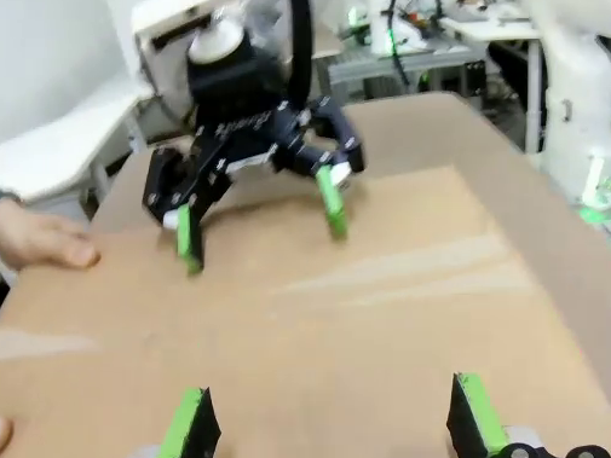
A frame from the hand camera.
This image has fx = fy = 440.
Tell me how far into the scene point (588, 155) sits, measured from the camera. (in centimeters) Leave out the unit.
57.3
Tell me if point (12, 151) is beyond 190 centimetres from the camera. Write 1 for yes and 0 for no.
0
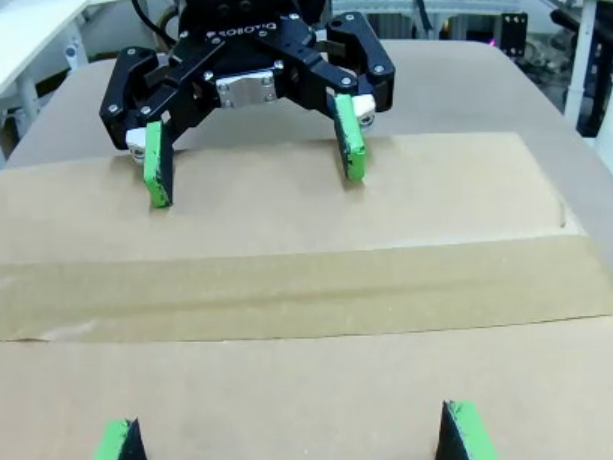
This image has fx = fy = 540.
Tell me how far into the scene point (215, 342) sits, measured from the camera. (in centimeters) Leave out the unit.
18.3
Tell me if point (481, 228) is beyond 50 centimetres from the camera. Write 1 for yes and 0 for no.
0
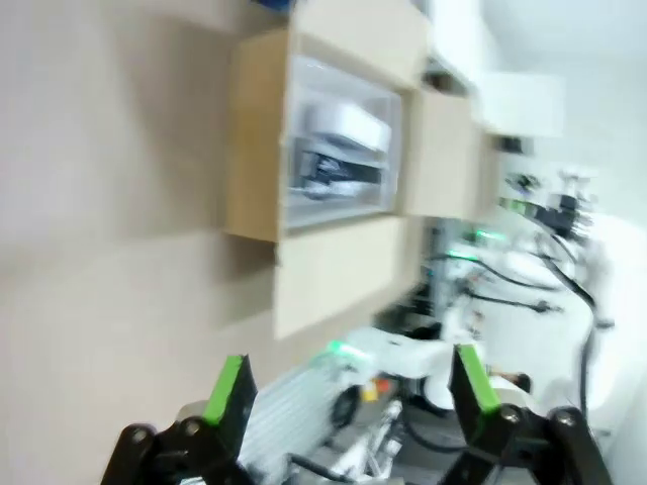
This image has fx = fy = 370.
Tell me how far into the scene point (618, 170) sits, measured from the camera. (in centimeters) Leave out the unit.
223.7
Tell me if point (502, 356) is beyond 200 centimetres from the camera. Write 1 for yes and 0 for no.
1
